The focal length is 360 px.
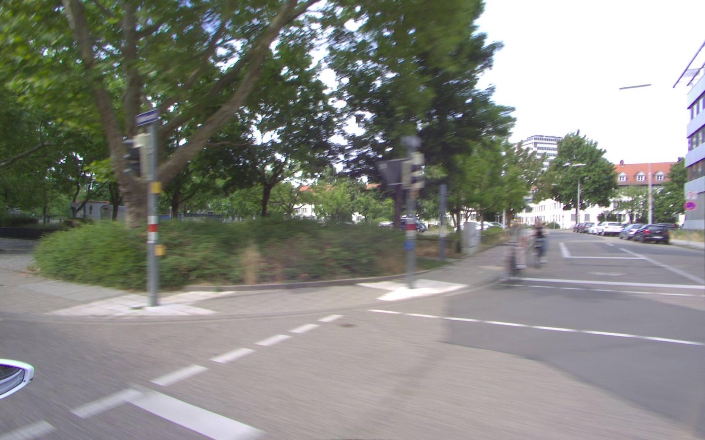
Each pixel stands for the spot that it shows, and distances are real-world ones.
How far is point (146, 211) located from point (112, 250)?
133cm

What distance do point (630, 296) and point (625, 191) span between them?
8798 cm

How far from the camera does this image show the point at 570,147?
2759 inches

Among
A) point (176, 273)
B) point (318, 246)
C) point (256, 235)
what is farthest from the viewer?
point (256, 235)

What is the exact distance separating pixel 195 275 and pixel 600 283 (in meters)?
10.3

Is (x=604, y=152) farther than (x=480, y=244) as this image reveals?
Yes

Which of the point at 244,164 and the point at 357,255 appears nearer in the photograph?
the point at 357,255

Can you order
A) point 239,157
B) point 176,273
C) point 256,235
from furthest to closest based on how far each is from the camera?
1. point 239,157
2. point 256,235
3. point 176,273

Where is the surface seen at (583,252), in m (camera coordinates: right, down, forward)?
(12.66, 1.36, 19.79)

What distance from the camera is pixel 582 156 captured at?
69.1 meters

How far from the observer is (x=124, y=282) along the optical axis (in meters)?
8.19

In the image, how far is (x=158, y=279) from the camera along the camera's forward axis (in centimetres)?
696

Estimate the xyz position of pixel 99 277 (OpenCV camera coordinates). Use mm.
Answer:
(-6072, 1155, 8627)

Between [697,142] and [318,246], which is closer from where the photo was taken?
[318,246]

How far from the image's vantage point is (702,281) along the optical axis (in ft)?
32.4

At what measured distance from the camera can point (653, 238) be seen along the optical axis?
26.9 m

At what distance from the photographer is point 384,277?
9.71 meters

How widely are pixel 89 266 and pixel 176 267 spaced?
7.67 feet

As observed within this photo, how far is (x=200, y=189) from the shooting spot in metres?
28.0

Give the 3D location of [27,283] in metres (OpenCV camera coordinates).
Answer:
(-8.36, 1.40, 9.26)

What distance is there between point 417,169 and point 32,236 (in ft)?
107

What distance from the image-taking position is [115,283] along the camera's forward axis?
8.33 m

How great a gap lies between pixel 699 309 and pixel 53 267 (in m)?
15.1
